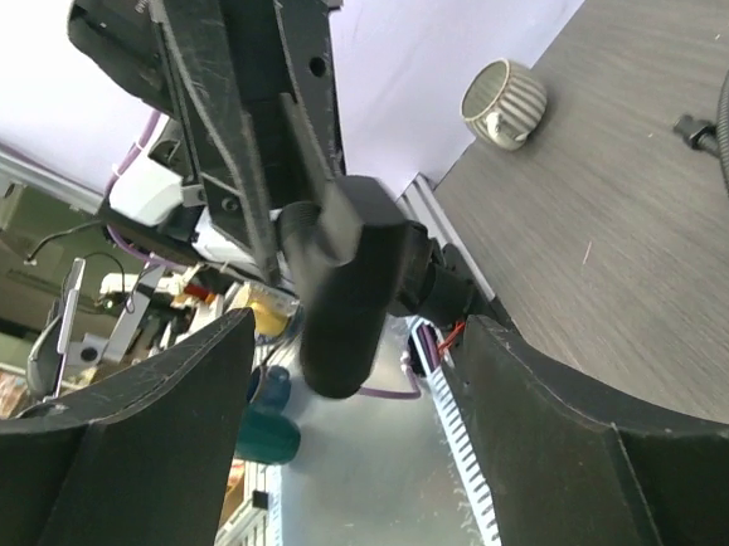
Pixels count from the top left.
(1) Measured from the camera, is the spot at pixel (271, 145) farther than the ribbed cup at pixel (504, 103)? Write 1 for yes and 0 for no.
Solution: 0
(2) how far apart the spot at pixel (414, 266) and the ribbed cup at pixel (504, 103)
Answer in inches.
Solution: 8.8
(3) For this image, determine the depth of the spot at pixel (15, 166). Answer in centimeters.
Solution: 67.4
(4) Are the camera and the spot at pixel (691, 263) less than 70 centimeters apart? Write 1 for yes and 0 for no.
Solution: 1
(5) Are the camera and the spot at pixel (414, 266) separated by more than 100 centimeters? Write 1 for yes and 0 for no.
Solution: 0
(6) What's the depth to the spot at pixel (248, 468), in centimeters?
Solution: 88.9
